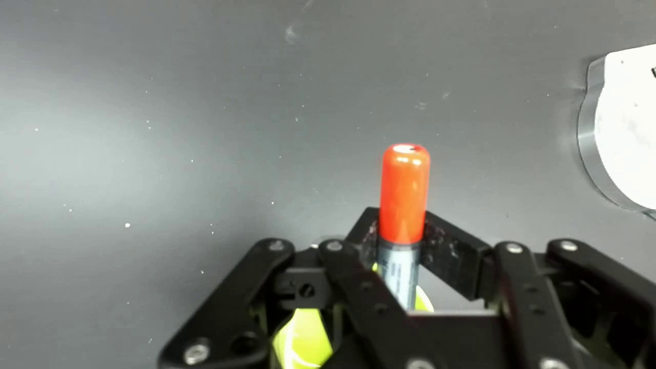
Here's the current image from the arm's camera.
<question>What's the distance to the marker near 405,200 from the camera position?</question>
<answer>142 millimeters</answer>
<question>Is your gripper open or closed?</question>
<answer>It looks closed around the red-capped object.</answer>
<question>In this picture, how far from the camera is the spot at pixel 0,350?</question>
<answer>231 millimeters</answer>
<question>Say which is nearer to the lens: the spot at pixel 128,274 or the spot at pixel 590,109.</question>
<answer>the spot at pixel 128,274</answer>
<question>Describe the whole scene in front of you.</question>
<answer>A black gripper reaches in from the bottom of the view, with a marker-like object with a red-orange cap between its fingers. Behind the gripper's parts is a bright yellow-green object with a pale curved line, resembling a tennis ball. The surface is dark grey with small white specks, and a white object with a grey rim is partly visible at the right edge.</answer>
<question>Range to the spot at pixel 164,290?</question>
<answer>260 millimeters</answer>
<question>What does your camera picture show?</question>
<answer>It shows a black gripper with a red-capped, marker-like object between its fingers, over a dark grey speckled surface with a bright yellow-green object below and part of a white object at the right.</answer>
